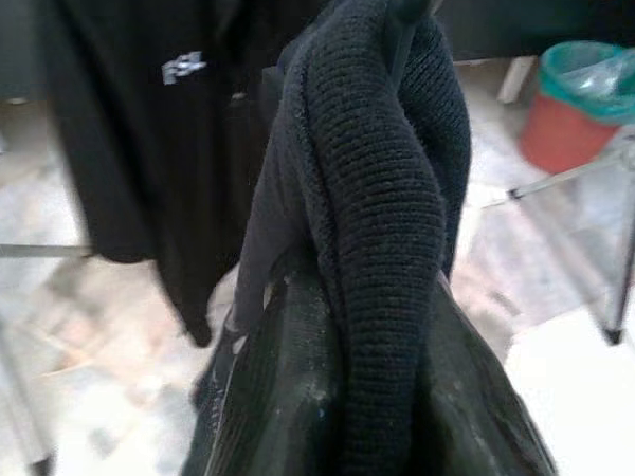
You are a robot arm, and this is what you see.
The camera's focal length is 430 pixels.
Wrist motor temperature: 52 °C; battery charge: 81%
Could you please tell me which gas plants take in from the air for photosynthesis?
Carbon dioxide

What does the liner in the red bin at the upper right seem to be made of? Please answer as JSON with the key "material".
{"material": "plastic"}

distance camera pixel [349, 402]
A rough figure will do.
Approx. 6 cm.

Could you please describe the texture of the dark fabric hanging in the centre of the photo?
Ribbed, with close ridges

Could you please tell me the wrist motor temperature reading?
52 °C

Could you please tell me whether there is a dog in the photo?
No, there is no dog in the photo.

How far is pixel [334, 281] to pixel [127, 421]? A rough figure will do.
Approx. 80 cm.

